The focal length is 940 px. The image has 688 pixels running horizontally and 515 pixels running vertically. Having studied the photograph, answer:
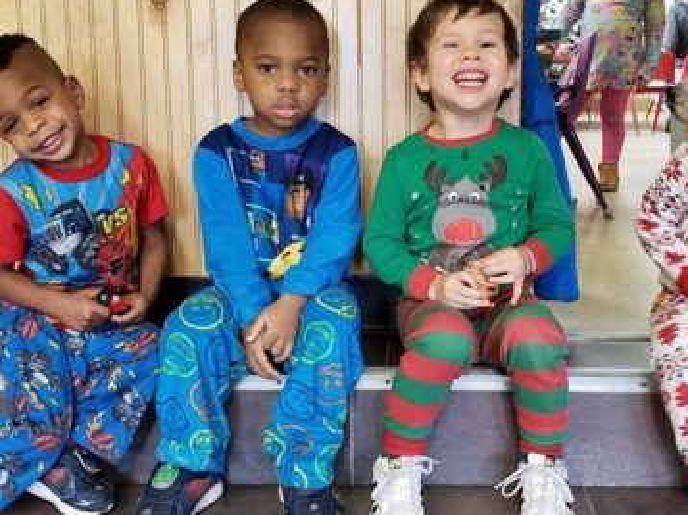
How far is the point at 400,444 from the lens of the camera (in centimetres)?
149

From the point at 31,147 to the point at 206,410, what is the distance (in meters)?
0.52

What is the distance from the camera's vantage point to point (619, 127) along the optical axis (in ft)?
12.8

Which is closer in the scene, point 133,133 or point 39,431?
point 39,431

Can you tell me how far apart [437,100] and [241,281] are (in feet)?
1.49

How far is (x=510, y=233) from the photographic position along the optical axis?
1.61 meters

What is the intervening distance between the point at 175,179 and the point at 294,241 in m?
0.33

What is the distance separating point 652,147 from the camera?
21.9 feet

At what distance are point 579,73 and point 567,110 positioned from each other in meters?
0.20

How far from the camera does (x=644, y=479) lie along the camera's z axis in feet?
5.18

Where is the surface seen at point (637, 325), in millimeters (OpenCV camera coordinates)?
(609, 142, 1925)

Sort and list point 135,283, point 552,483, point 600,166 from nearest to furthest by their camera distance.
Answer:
point 552,483
point 135,283
point 600,166

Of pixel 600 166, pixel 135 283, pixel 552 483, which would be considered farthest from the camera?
pixel 600 166

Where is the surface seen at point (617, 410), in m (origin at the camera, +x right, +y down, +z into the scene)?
(0.46, 0.26, 1.57)

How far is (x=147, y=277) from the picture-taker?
1706mm

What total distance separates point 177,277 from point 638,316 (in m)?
0.98

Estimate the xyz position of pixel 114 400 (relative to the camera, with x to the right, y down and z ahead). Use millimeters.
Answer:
(-376, 235, 1602)

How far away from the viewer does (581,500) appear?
154cm

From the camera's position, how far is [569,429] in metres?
1.58

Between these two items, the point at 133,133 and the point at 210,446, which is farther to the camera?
the point at 133,133

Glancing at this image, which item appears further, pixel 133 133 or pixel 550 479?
pixel 133 133

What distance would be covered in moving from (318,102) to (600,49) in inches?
92.0

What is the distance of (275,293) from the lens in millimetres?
1678
